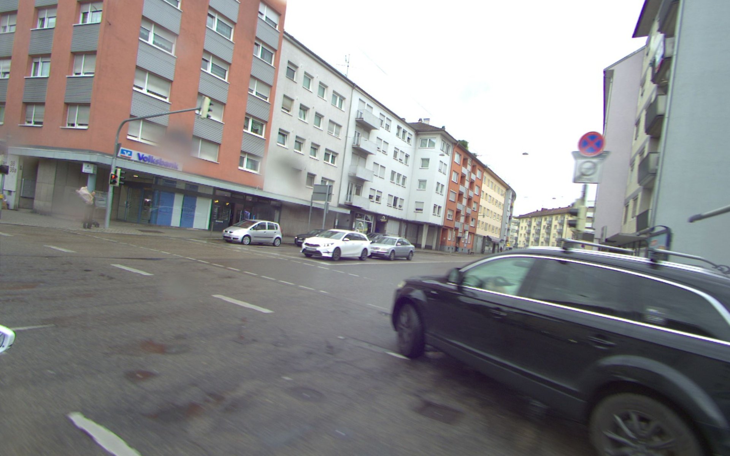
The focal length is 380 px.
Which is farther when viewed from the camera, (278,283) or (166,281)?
(278,283)

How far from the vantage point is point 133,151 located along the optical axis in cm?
2099

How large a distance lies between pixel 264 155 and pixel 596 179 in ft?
83.7

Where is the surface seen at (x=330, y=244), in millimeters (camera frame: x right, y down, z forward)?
(-1703, 308, 17538)

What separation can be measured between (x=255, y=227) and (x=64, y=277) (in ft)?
52.5

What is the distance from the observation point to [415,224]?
5608 centimetres

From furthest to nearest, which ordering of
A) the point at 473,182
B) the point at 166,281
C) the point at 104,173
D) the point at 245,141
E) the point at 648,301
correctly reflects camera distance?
the point at 473,182 > the point at 245,141 > the point at 104,173 > the point at 166,281 > the point at 648,301

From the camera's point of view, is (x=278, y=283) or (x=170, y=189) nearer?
(x=278, y=283)

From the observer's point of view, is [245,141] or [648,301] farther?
[245,141]

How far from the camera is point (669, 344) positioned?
265 cm

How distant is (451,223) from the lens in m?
58.3

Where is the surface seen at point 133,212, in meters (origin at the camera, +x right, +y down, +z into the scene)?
(-16.96, -1.77, 27.25)

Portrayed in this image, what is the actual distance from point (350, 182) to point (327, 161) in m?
4.32

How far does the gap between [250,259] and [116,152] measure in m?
11.5

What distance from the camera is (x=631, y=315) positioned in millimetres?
2824

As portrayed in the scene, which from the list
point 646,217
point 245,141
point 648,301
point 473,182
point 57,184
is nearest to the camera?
point 648,301

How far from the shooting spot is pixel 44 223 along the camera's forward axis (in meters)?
17.7

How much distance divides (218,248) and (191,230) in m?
9.92

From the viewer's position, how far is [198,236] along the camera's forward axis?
2302cm

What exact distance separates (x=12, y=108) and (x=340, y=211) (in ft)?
79.5

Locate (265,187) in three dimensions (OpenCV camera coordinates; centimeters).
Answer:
(-831, -400, 3087)

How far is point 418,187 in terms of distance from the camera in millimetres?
52861

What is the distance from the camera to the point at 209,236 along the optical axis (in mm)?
23701
